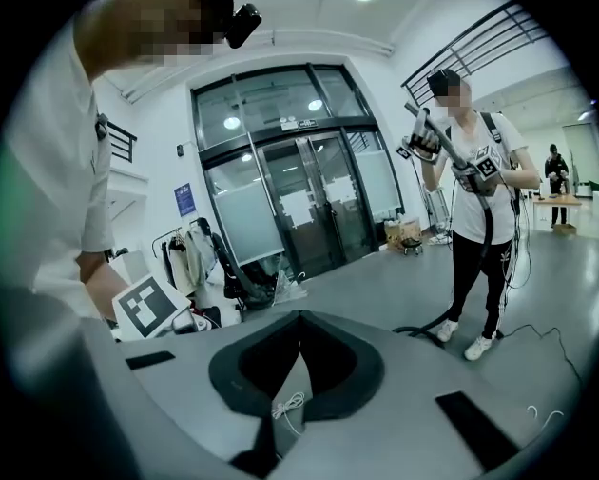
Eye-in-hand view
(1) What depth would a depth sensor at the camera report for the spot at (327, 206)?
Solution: around 2.40 metres
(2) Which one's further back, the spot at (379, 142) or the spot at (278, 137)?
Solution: the spot at (379, 142)
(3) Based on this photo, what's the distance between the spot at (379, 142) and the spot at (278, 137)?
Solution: around 2.13 metres
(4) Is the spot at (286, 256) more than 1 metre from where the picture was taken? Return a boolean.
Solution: true
